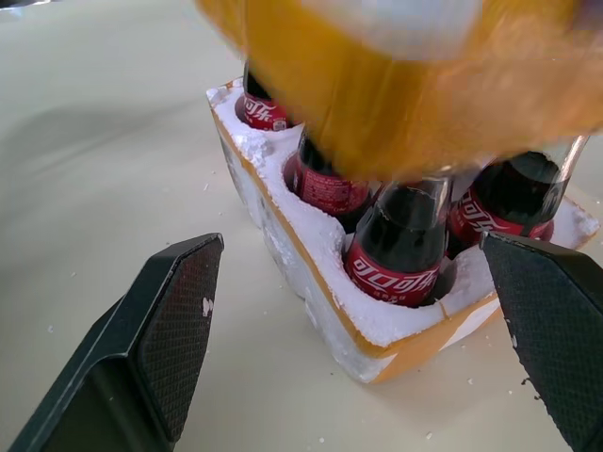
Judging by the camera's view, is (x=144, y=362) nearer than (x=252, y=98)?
Yes

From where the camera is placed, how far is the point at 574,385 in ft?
0.219

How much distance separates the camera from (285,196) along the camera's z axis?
230 mm

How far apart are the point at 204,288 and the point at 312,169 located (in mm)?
148

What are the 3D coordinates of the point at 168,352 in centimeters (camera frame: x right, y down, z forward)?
(-2.3, 2.3, 6.7)

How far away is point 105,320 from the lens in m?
0.064

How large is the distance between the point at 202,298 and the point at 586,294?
76 millimetres

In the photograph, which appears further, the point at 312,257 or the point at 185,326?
the point at 312,257

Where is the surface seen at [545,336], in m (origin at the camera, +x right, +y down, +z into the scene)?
(0.051, 0.023, 0.075)

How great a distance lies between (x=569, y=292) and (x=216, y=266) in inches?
3.04

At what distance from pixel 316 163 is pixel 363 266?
6.8 cm

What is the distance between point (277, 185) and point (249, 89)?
0.276 feet

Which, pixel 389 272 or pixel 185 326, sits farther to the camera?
pixel 389 272

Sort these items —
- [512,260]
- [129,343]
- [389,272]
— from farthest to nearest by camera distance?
[389,272], [512,260], [129,343]

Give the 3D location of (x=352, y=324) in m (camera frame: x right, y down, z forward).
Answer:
(0.027, 0.049, 0.181)

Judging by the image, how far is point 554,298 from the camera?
0.238 ft

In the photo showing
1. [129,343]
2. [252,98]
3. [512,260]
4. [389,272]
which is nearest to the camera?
[129,343]

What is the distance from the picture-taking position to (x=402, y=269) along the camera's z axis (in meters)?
0.180

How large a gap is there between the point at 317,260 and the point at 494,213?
0.327 feet

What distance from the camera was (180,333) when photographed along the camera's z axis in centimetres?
7.2

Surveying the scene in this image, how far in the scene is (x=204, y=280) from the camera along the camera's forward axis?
87 mm

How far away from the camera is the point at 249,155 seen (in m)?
0.253

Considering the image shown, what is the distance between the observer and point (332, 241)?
21.3 centimetres
